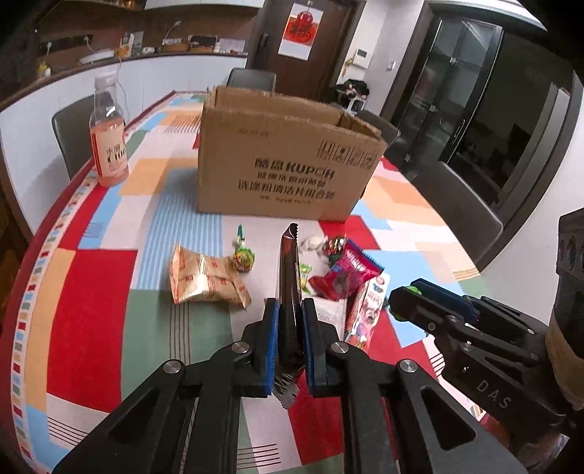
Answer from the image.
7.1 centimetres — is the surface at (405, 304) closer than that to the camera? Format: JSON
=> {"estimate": false}
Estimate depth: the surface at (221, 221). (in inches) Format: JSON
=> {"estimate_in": 12}
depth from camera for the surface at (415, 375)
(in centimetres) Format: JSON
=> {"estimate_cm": 6}
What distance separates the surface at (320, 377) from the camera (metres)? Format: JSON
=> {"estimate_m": 0.07}
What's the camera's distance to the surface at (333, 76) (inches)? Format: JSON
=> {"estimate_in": 72}
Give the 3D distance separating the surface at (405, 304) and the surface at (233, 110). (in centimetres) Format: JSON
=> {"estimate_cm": 23}
